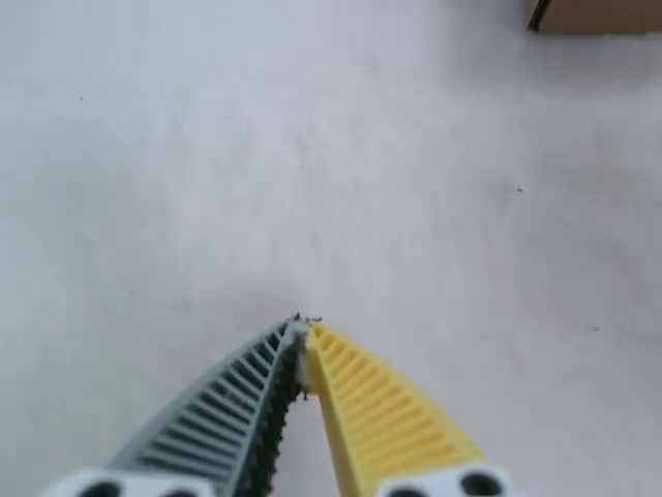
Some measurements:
How far is the spot at pixel (31, 47) from me, looking through this camera (inches)? 8.9
camera distance: the spot at pixel (274, 22) less than the spot at pixel (453, 432)? (yes/no) no
Let me know the depth of the spot at pixel (614, 469). Report lengths in inches. 5.6
Identify whichever of the spot at pixel (357, 173) and the spot at pixel (624, 398) lies farther from the camera. spot at pixel (357, 173)
What's the depth of the spot at pixel (365, 239) in this frame (inches)? 6.9
